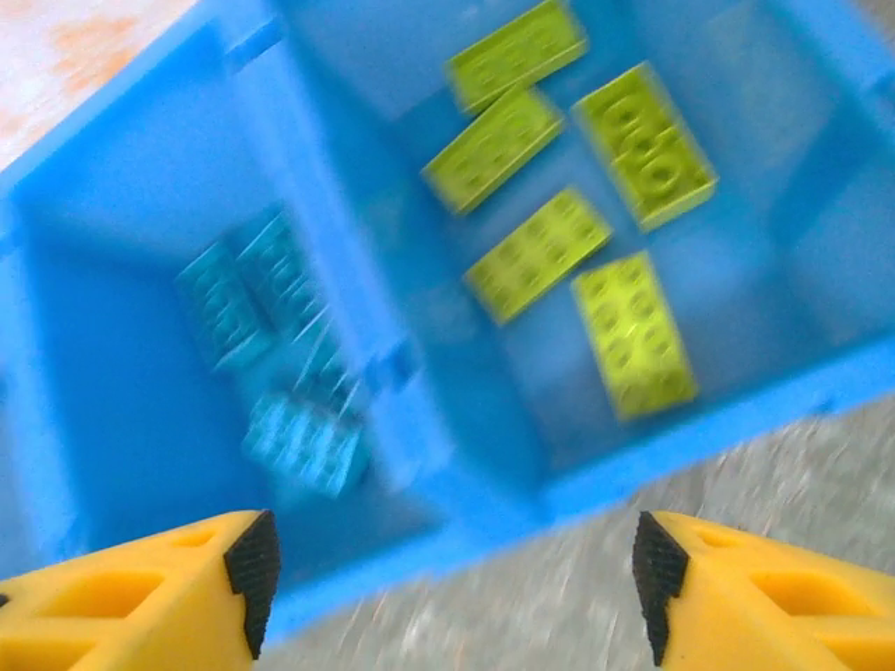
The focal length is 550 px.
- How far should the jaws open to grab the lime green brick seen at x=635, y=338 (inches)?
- 1.3 inches
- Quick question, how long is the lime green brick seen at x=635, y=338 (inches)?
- 2.5 inches
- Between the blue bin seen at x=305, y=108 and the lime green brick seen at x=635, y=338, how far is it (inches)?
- 6.1 inches
